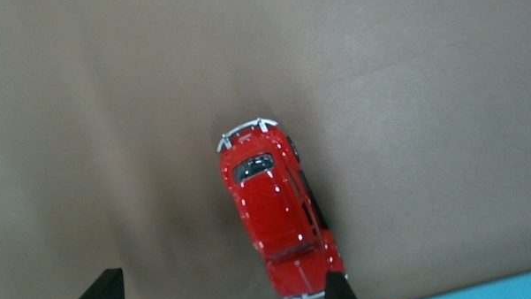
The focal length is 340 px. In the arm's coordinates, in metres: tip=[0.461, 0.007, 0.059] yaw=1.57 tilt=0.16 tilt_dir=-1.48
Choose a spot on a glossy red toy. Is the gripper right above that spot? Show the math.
Glossy red toy: at (262, 175)
Spot straight below the gripper: (247, 235)
Error right in the image ≈ 0.014 m
Error up in the image ≈ 0.046 m
Image right, in the arm's axes = (cos(yaw), sin(yaw)) = (cos(1.57), sin(1.57)) = (0.001, 1.000)
Image up, in the arm's axes = (-sin(yaw), cos(yaw)) = (-1.000, 0.001)
Move = error right × image right + error up × image up = 0.014 × (0.001, 1.000) + 0.046 × (-1.000, 0.001) = (-0.046, 0.014) m
Target = tip + move = (0.461, 0.007) + (-0.046, 0.014) = (0.415, 0.021) m
Distance to move = √((-0.046)² + 0.014²) = 0.048 m
Lined up (within 0.02 m)? 0.048 ≥ 0.02, so no
